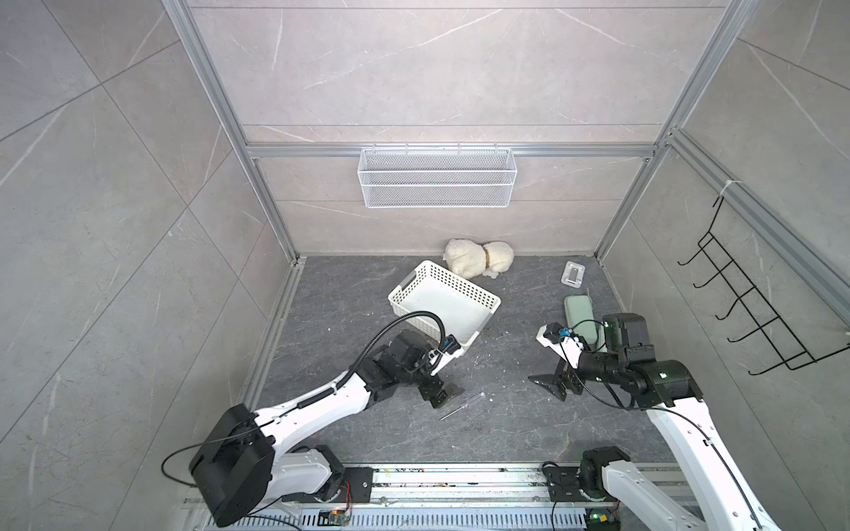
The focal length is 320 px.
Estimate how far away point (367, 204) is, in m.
0.966
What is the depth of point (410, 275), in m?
1.069
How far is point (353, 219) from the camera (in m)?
1.154
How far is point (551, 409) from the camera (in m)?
0.869
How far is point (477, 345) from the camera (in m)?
0.990
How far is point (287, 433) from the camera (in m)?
0.446
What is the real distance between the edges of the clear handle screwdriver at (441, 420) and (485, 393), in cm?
13.7
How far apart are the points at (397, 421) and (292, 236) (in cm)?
78.2
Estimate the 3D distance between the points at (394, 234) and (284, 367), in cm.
57.6
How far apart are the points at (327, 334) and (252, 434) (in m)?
0.580
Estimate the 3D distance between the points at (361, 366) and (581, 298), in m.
0.797
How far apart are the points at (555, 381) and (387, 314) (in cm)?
59.3
